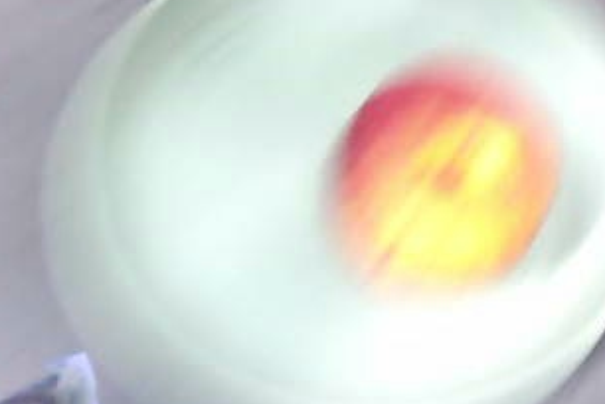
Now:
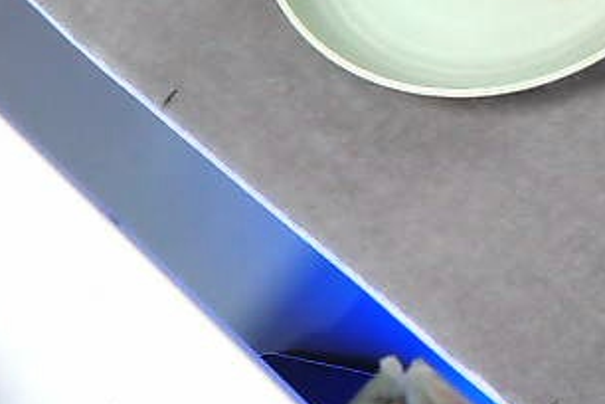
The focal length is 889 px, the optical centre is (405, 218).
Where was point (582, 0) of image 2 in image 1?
[466, 315]
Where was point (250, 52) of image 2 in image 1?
[43, 311]
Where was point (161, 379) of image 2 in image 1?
out of view
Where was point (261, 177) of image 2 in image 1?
out of view
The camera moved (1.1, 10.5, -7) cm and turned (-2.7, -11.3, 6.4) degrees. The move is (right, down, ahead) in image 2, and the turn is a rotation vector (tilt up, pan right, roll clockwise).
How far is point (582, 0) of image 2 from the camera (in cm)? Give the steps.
Match in image 1: (466, 315)
Lens distortion: small
With the camera's turn undone = (466, 315) rotated by (2.7, 11.3, -6.4) degrees = (655, 258)
Shift in y = 258 − 0 = 258 px
Pixels from centre = 258 − 218 = 40 px
Depth = (focal length × move down − pixels from centre × move ahead) ÷ shift = (889 × 10.5 − 40 × (-7)) ÷ 258 = (9334.5 − (-280)) ÷ 258 = 9614.5 ÷ 258 = 37.3 cm
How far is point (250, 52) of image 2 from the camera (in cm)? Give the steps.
Match in image 1: (43, 311)
Lens distortion: small
With the camera's turn undone = (43, 311) rotated by (2.7, 11.3, -6.4) degrees = (245, 293)
Shift in y = 293 − 52 = 241 px
Pixels from centre = 293 − 218 = 75 px
Depth = (focal length × move down − pixels from centre × move ahead) ÷ shift = (889 × 10.5 − 75 × (-7)) ÷ 241 = (9334.5 − (-525)) ÷ 241 = 9859.5 ÷ 241 = 40.9 cm
